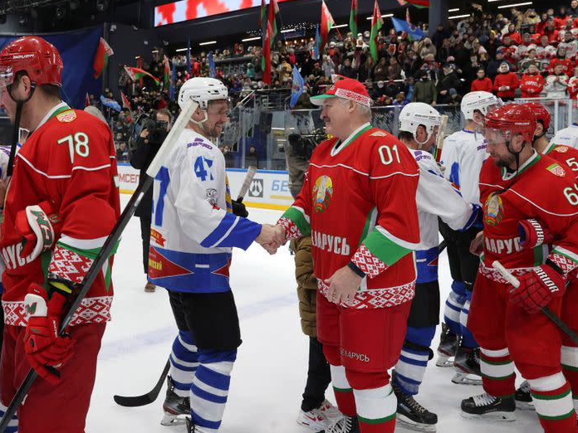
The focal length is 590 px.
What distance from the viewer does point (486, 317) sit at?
271 centimetres

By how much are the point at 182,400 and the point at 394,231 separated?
1.55 m

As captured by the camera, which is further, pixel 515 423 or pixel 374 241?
pixel 515 423

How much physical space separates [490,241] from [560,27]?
37.4ft

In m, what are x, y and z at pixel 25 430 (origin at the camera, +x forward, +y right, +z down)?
(1.64, -0.73, 0.60)

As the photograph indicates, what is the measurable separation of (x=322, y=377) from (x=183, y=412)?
2.34 ft

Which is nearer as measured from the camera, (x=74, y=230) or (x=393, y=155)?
(x=74, y=230)

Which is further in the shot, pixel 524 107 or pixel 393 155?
pixel 524 107

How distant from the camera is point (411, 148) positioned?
123 inches

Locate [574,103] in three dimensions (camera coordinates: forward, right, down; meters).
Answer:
(7.28, 3.52, -1.40)

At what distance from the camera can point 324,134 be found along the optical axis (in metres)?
3.68

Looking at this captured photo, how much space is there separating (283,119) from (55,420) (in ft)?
29.0

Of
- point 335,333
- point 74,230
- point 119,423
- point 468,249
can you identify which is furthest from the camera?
point 468,249

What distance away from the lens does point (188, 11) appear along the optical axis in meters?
23.0

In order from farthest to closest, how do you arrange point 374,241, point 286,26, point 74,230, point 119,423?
point 286,26
point 119,423
point 374,241
point 74,230

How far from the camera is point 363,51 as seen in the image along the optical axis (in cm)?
1418

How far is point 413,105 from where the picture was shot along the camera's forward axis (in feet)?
10.5

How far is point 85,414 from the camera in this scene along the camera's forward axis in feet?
5.62

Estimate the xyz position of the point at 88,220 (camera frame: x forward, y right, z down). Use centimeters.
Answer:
(162, -55, 1)

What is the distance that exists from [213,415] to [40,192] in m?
1.25

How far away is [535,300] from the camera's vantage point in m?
2.34

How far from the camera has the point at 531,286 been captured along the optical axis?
235 centimetres

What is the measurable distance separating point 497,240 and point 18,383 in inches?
76.9
